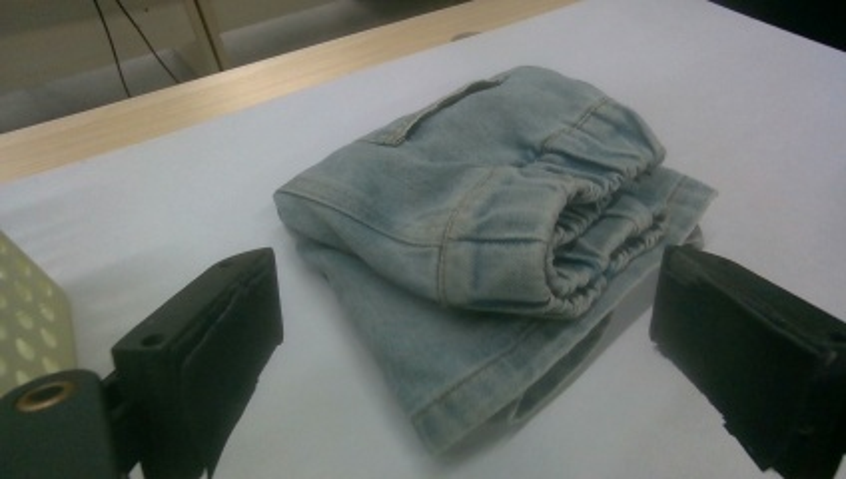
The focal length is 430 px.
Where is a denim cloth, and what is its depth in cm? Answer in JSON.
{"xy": [479, 222], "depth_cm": 17.7}
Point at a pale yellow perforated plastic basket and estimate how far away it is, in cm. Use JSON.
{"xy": [36, 328], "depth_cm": 17.0}
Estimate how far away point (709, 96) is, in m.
0.351
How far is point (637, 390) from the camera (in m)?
0.195
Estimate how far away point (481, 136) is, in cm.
23.7
